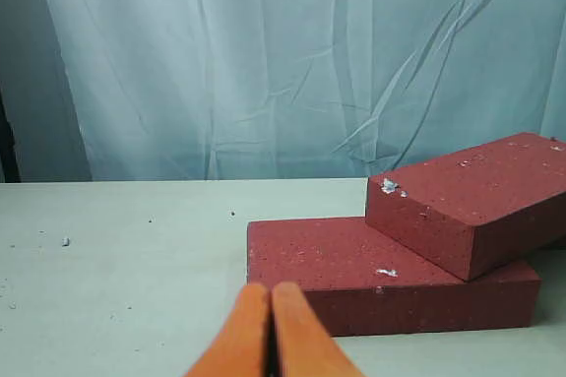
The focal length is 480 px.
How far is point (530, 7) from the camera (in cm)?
61.8
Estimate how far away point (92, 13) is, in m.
0.644
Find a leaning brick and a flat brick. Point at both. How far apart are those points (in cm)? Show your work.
Leaning brick: at (483, 200), depth ≈ 40.9 cm
Flat brick: at (345, 264), depth ≈ 41.7 cm
Gap in the image plane ≈ 12.6 cm
Depth gap = 41.7 − 40.9 = 0.8 cm
Straight-line distance = √(gap in the image plane² + depth gap²) = √(12.6² + 0.8²) = 12.6 cm
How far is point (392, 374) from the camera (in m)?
0.369
